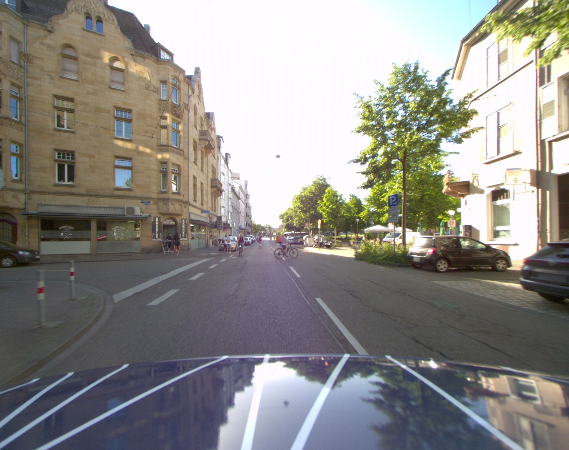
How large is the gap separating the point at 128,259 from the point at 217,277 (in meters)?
10.9

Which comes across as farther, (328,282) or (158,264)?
(158,264)

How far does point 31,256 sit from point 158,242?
25.1 ft

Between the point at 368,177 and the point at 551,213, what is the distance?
782 cm

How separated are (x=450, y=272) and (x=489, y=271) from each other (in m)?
1.51

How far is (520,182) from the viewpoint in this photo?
40.0 ft

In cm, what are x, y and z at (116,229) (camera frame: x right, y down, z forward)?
(-1299, 33, 1719)

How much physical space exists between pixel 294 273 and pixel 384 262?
16.1 feet

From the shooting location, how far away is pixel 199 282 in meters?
8.35

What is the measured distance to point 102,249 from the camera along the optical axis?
16701 millimetres

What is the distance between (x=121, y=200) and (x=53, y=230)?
7.54 meters

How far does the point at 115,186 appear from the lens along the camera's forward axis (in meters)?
17.5

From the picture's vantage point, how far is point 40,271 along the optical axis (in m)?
10.8

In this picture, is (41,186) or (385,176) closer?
(385,176)

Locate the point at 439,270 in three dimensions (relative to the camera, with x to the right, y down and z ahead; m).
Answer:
(5.99, 1.78, 9.54)

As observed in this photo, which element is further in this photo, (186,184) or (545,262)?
(186,184)

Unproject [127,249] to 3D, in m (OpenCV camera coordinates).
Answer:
(-12.37, 1.87, 17.48)

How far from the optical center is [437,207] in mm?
33027

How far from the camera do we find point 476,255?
31.7 ft

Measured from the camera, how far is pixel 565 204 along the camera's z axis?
1094 cm

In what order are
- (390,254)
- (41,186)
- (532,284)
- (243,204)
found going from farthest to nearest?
(243,204) → (41,186) → (390,254) → (532,284)

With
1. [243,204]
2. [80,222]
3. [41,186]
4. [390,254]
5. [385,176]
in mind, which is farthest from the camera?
[243,204]

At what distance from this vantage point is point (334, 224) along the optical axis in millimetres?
30548
